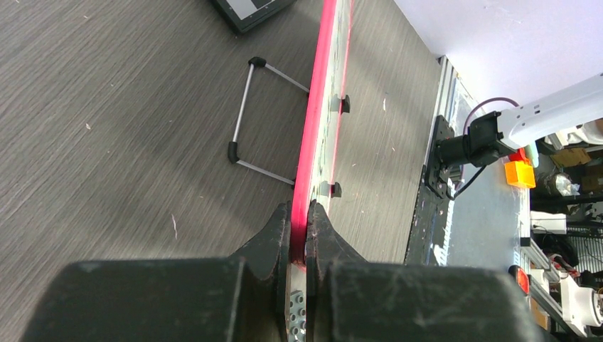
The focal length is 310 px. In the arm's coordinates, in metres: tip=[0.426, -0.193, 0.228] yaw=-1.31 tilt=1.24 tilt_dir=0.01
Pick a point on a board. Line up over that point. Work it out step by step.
Board: at (306, 184)
Spot straight below the gripper: (177, 237)
Offset right in the picture ≈ -0.015 m (measured parallel to the ground, though from here the point appears right of the landing spot)
Offset up in the picture ≈ 0.004 m
Picture right, in the arm's axes = (cos(yaw), sin(yaw)) = (cos(-1.31), sin(-1.31)) = (0.258, -0.966)
Picture up, in the arm's axes = (-sin(yaw), cos(yaw)) = (0.966, 0.258)
Move = offset right * picture right + offset up * picture up = -0.015 * (0.258, -0.966) + 0.004 * (0.966, 0.258) = (0.000, 0.016) m
Goal = tip + move = (0.426, -0.193) + (0.000, 0.016) = (0.426, -0.177) m
Length of the move = sqrt(0.000^2 + 0.016^2) = 0.016 m
Lined up before moving (within 0.02 m)? 0.016 < 0.02, so yes
